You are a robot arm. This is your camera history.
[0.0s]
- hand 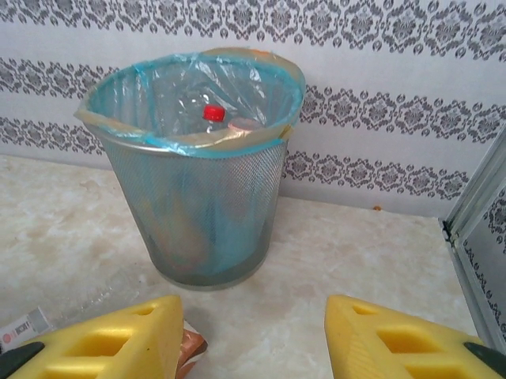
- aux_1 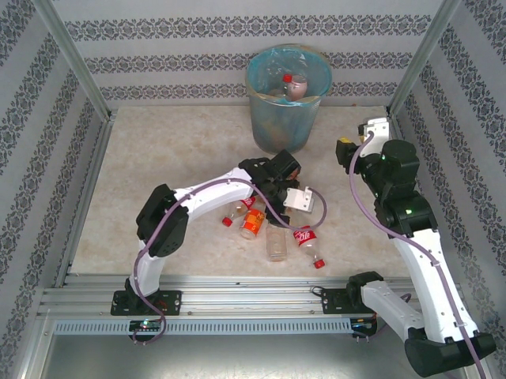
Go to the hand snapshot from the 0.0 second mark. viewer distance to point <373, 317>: 7.5cm.
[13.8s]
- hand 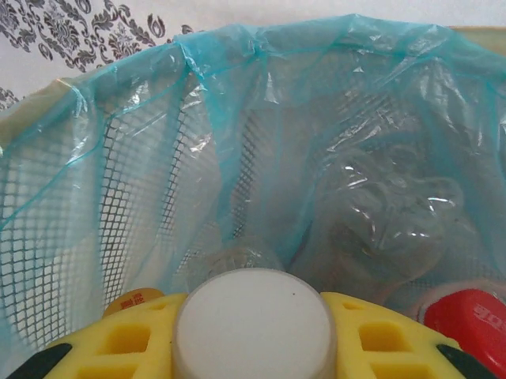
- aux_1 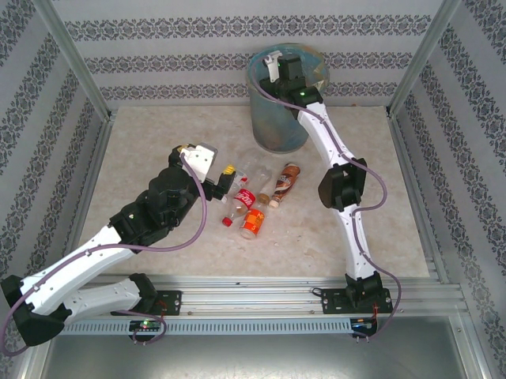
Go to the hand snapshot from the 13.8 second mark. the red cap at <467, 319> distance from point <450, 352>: 5.4cm.
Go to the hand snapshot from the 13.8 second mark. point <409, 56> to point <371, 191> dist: 6.0cm.
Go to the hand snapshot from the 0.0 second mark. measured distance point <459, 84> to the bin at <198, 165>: 43.8cm.
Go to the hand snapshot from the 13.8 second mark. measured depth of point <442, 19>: 14.6cm.
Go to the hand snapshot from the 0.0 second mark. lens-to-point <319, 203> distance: 65.0cm.
